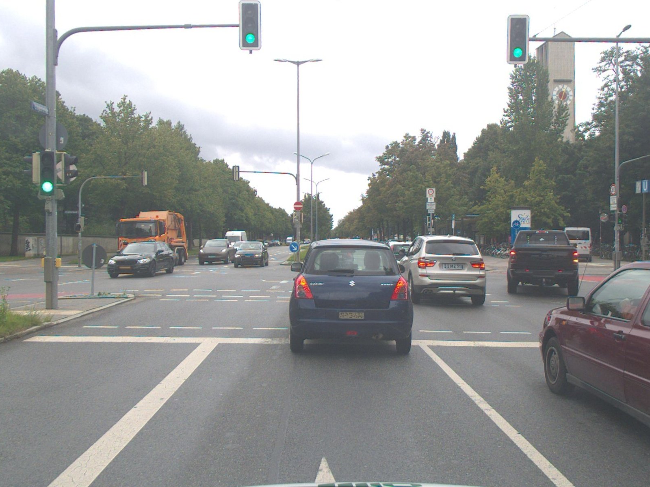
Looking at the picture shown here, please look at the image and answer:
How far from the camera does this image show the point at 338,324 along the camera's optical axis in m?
8.27

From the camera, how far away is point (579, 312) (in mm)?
6326

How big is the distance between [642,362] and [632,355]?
156 millimetres

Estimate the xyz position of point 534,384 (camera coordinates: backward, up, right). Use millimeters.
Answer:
(-7093, -1459, 2275)

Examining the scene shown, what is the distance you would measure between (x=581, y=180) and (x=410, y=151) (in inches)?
671

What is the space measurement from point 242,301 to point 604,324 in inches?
442

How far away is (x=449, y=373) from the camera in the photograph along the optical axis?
7604 millimetres

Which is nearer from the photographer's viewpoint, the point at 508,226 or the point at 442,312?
the point at 442,312

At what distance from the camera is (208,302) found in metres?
15.8

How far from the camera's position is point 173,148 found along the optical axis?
200 ft

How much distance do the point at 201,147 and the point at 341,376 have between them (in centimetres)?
7434

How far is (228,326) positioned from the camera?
11.2m

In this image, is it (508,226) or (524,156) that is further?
(524,156)

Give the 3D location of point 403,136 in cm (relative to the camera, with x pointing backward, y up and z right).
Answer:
(-7134, 1110, 852)

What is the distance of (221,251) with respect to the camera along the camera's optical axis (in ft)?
142

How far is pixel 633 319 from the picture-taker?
219 inches

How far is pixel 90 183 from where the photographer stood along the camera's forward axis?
174 ft

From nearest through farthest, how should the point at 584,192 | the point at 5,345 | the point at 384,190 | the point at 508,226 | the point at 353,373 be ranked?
the point at 353,373, the point at 5,345, the point at 508,226, the point at 584,192, the point at 384,190

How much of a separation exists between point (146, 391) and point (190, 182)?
56.9 metres

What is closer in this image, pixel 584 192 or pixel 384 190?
pixel 584 192

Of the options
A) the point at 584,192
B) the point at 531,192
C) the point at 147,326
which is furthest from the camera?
the point at 584,192

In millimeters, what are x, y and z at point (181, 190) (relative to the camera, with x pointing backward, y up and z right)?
(-61662, 4752, -13423)

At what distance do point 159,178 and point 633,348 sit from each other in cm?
5492
